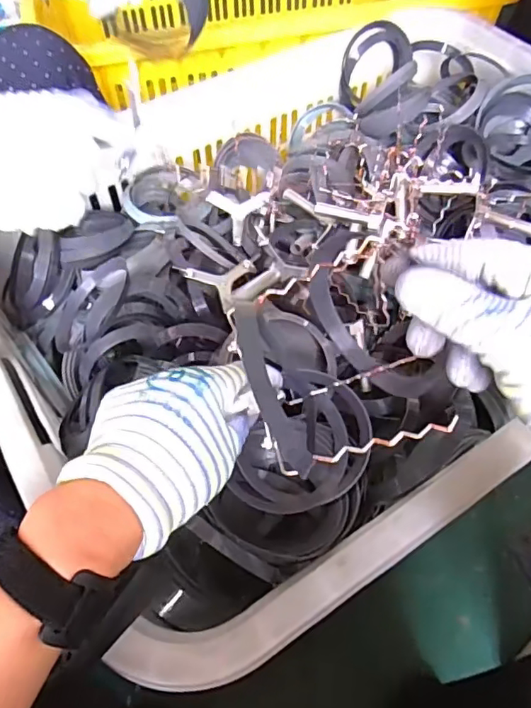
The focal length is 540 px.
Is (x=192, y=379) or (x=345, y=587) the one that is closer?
(x=192, y=379)

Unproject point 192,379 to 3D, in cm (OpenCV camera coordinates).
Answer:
(-4.3, 1.5, 31.9)

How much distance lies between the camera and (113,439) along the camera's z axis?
30.8 cm

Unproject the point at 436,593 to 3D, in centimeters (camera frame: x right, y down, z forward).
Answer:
(22.2, 31.1, 70.3)

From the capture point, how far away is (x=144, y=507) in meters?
0.285

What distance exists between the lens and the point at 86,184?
1.219 ft

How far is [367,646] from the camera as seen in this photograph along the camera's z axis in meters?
0.702

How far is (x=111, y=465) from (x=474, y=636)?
24.11 inches

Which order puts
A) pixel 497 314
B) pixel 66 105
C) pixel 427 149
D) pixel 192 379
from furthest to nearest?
pixel 427 149, pixel 66 105, pixel 192 379, pixel 497 314

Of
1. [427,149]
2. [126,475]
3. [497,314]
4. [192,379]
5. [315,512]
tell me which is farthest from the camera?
[427,149]

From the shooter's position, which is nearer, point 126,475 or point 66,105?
point 126,475

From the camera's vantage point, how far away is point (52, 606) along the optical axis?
260 millimetres

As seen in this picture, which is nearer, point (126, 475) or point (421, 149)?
point (126, 475)

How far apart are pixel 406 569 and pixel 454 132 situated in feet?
1.898

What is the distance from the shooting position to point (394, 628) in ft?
2.294

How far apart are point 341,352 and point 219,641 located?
10.56 inches

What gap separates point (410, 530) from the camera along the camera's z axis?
1.290 ft

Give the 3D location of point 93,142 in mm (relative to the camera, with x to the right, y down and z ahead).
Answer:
(-118, -145, 371)

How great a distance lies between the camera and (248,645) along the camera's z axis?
1.157 feet

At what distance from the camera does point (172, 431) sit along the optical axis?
11.87 inches

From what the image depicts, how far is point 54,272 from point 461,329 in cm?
49.0

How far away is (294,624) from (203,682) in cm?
6.7

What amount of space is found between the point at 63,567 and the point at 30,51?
60.5 cm
